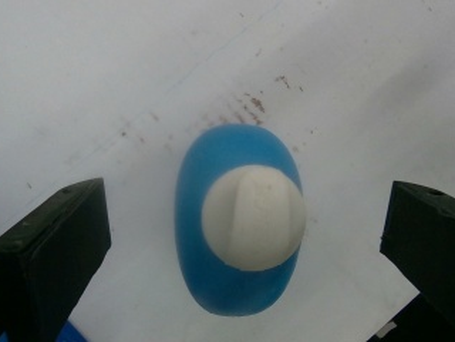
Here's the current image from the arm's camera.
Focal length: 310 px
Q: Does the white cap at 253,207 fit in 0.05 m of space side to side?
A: Yes.
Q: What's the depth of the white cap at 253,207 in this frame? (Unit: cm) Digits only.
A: 8.4
